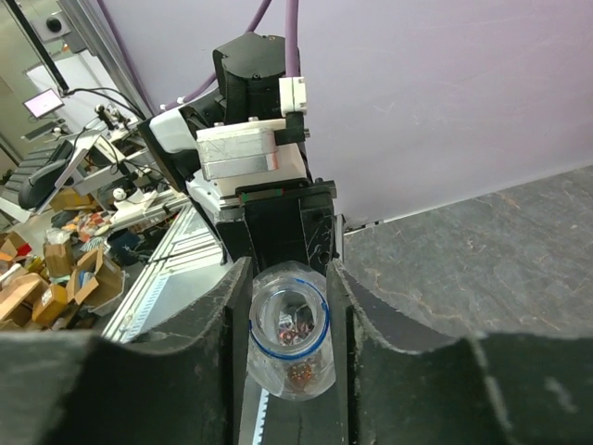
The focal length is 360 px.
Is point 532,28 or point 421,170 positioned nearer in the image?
point 532,28

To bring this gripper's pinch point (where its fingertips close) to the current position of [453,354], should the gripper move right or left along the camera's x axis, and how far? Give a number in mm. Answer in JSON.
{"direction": "right", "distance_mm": 20}

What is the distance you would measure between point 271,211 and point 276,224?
0.042ft

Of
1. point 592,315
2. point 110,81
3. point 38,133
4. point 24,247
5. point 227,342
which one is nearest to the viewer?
point 227,342

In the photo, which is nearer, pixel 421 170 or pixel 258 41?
pixel 258 41

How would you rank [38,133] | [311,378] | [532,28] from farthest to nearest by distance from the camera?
1. [38,133]
2. [532,28]
3. [311,378]

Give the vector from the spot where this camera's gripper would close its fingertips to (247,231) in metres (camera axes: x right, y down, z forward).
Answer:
(-0.029, -0.013, 0.088)

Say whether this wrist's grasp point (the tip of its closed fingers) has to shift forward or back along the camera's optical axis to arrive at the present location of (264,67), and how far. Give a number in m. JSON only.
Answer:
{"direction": "forward", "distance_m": 0.099}

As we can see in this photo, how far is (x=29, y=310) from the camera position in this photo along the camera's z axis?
2.33 meters

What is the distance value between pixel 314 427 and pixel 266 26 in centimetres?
64.3

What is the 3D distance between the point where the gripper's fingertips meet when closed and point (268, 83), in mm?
151

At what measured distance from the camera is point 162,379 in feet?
0.16

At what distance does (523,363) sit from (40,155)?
896 millimetres

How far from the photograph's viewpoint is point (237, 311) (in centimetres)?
10.3

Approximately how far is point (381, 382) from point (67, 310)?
9.207 feet

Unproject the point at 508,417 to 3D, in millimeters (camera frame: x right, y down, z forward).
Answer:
(19, 17, 32)

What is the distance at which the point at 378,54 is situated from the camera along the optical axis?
2.139ft

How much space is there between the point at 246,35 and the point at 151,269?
0.87m

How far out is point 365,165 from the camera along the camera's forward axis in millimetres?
775

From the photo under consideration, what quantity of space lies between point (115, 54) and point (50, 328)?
2256mm

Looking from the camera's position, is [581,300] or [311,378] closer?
[311,378]

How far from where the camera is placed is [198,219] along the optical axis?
1159 millimetres

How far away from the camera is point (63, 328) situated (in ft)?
7.56

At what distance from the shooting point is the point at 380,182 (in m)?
0.79

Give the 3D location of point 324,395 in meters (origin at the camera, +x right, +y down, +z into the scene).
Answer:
(0.041, 0.234, 0.494)

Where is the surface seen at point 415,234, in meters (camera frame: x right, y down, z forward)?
(0.230, 0.020, 0.691)

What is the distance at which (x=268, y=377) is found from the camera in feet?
0.58
